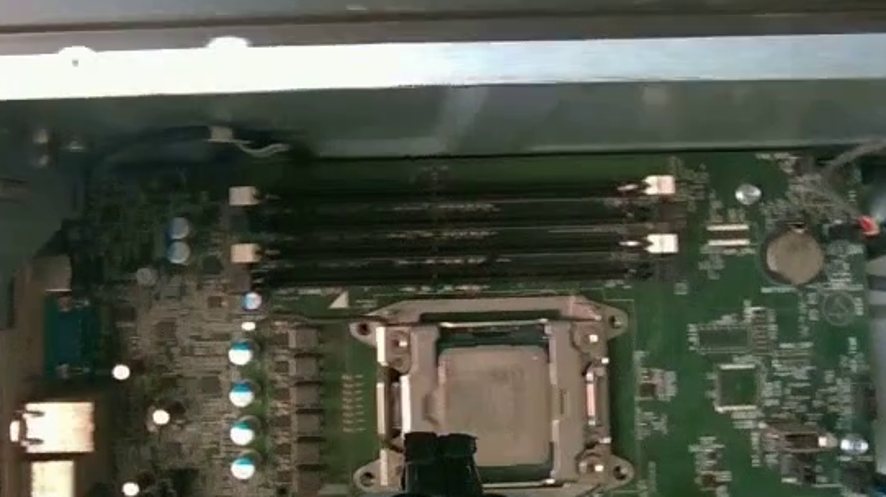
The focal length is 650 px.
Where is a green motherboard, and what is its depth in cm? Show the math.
Pixel: (639, 326)
Opposite edges: (126, 382), (869, 372)
Span in the image = sqrt((869 - 126)**2 + (382 - 372)**2) = 743 px
Actual span ~ 27.8 cm
Depth = focal length * actual span / span in the image = 650 * 27.8 / 743 = 24.3 cm
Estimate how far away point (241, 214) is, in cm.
22.9
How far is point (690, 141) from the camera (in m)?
0.225
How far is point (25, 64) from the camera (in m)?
0.097
